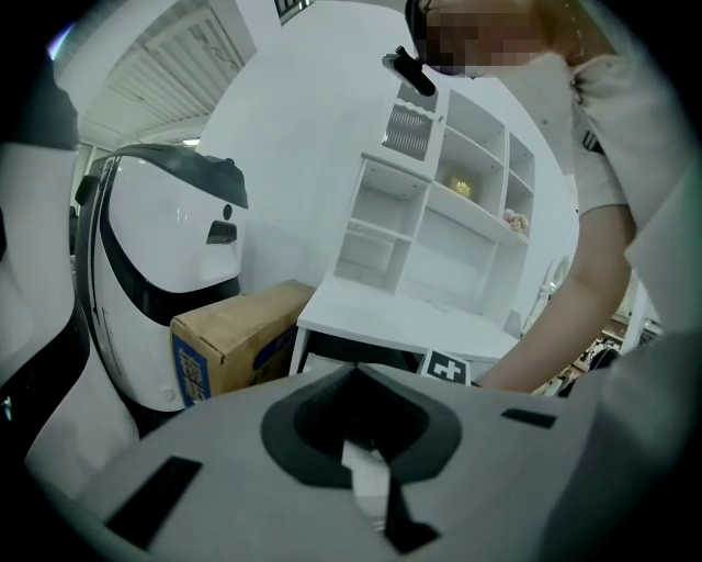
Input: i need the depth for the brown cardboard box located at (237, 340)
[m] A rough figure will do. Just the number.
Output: 0.28
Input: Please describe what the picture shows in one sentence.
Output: A wide-angle view from a gripper shows a room with a desk and shelving unit, a cardboard box, large rounded white equipment, and a person leaning in from the right.
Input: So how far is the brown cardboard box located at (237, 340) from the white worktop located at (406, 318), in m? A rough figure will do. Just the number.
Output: 0.44
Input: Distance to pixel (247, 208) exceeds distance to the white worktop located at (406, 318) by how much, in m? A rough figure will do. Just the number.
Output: 0.11
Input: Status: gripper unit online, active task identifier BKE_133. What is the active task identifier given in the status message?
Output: BKE_133
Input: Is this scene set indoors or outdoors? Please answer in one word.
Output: Indoors
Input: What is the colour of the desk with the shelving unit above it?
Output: The desk is white.
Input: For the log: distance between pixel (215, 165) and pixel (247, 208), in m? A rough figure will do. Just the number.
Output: 0.25
